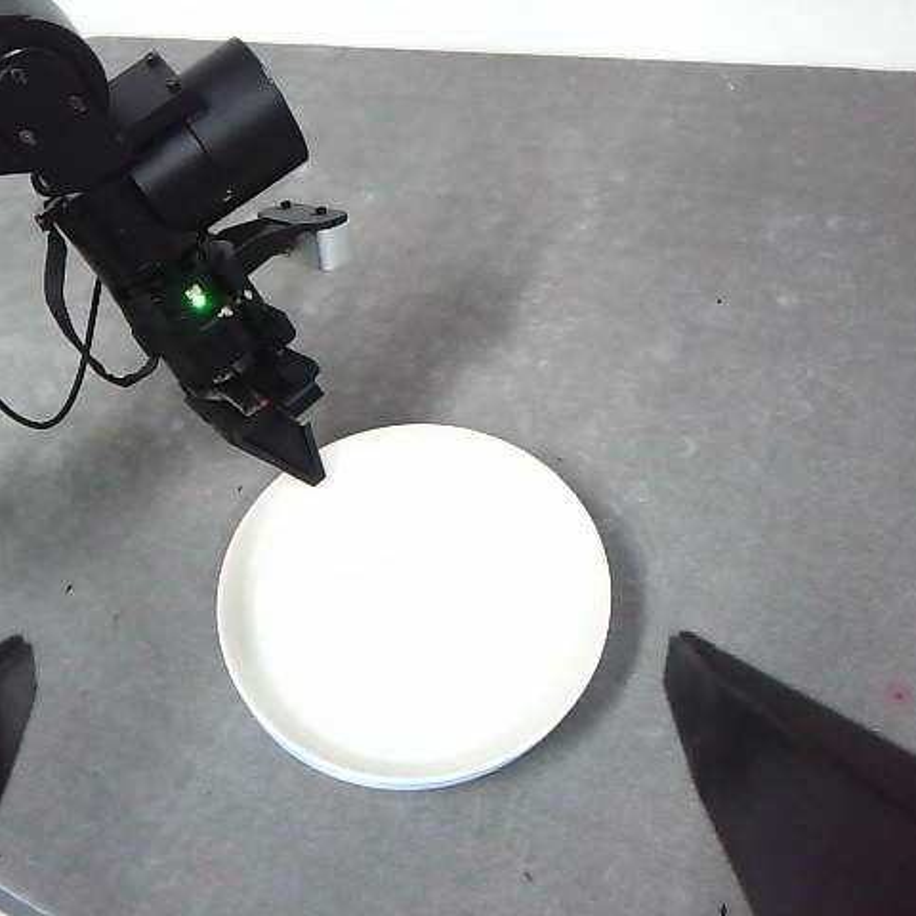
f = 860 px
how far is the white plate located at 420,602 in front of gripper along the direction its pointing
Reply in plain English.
The fingertips would draw level with the white plate located at 420,602 after a forward move of 31.2 cm.
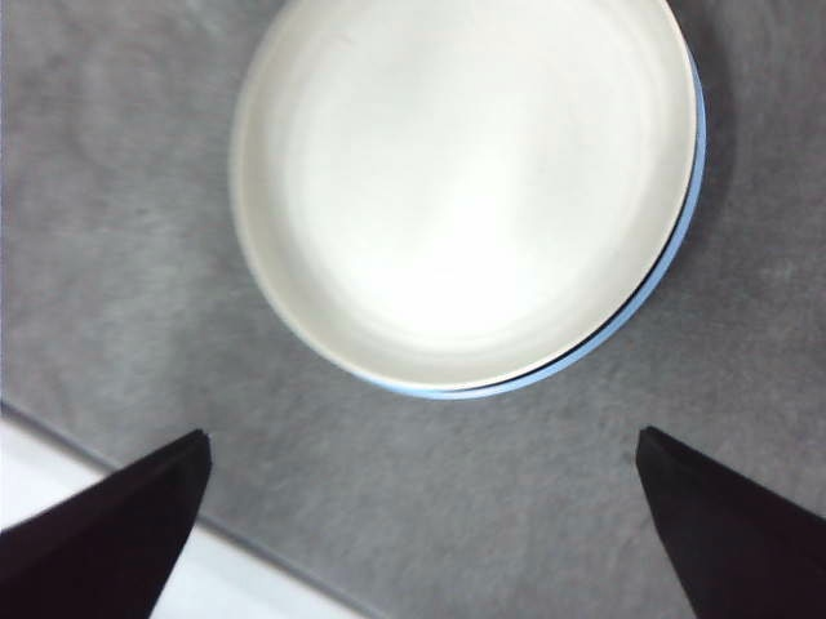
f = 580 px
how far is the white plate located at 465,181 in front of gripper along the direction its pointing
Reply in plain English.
The fingertips would draw level with the white plate located at 465,181 after a forward move of 17.0 cm.
